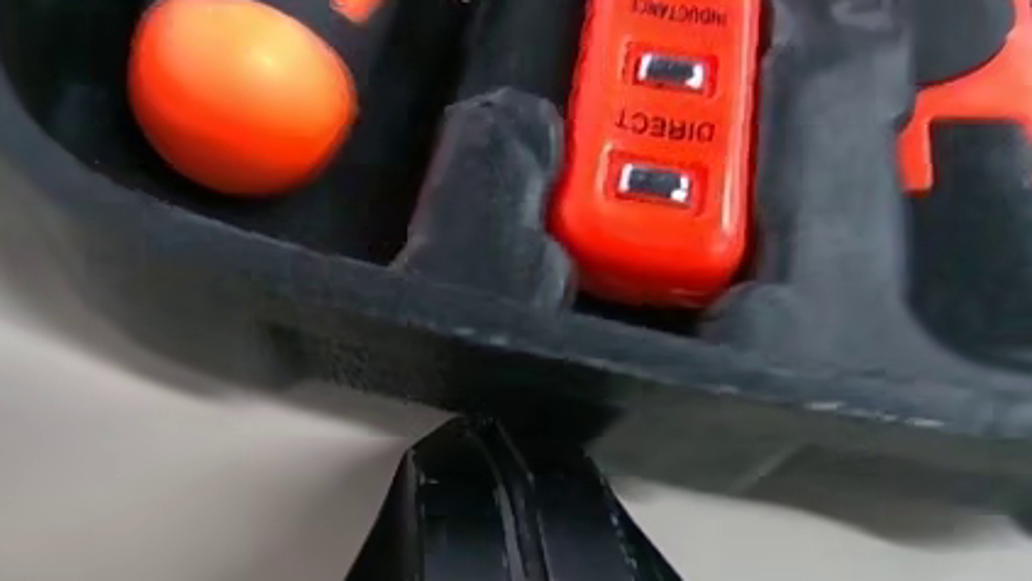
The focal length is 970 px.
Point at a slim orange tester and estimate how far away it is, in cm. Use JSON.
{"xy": [647, 216], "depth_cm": 9.4}
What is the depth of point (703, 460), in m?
0.094
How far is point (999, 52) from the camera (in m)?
0.108
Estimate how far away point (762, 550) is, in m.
0.103
